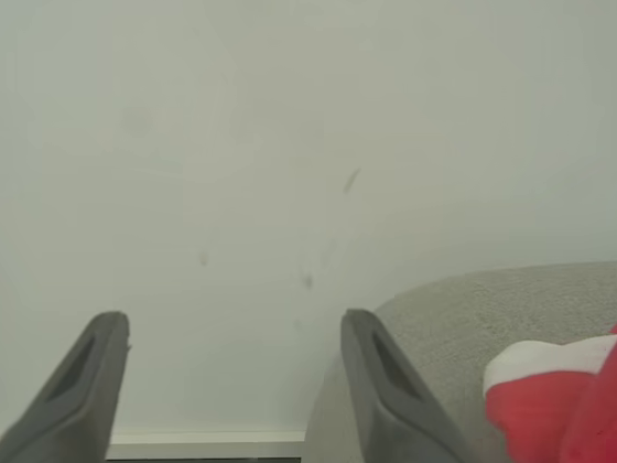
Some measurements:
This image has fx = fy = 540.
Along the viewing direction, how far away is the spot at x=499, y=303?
262mm

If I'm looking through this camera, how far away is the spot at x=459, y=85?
413mm

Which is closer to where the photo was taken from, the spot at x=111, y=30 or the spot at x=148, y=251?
the spot at x=111, y=30

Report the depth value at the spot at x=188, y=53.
389mm

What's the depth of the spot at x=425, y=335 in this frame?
258mm

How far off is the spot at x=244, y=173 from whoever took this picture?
424mm

